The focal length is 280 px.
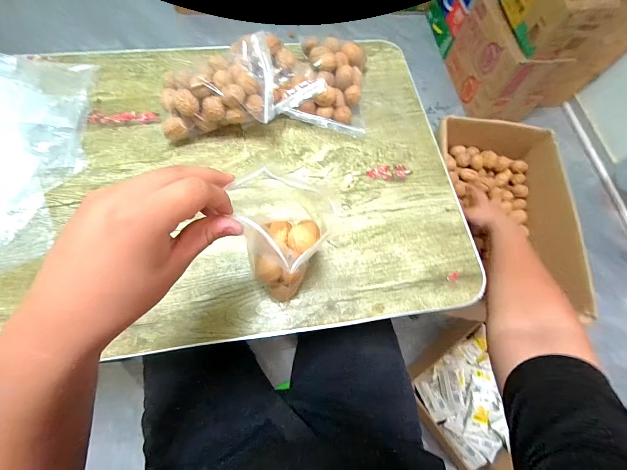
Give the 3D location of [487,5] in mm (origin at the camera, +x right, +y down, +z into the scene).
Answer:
(816, -1081, 1312)

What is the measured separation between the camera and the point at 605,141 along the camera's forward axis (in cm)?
146.1

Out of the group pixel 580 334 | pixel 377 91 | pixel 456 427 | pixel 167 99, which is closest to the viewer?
pixel 580 334

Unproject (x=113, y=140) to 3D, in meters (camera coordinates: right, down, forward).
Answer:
(-0.329, -0.154, 0.458)

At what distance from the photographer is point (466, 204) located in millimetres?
652

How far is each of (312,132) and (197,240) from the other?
1.150 ft

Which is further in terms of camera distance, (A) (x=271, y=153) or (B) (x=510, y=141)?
(B) (x=510, y=141)

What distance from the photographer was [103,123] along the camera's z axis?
1.545 feet

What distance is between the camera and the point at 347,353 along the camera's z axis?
0.471 m

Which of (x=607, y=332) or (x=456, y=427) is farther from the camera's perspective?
(x=607, y=332)

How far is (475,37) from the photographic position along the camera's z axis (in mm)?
1390

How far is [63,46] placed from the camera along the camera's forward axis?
4.838 ft

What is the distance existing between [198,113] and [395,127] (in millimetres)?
327

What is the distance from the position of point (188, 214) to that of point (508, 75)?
59.98 inches

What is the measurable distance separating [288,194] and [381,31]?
1873 mm

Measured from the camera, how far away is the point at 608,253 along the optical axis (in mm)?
1367

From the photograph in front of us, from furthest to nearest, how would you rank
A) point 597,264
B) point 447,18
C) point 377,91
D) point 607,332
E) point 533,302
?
point 447,18 → point 597,264 → point 607,332 → point 377,91 → point 533,302

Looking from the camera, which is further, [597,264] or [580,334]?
[597,264]

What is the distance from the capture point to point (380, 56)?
0.563m

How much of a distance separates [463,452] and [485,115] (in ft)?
4.482

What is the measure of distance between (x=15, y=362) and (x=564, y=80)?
1.939 meters

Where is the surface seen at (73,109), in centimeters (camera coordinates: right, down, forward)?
(-40.5, -21.2, 47.1)

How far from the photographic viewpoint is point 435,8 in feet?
5.506
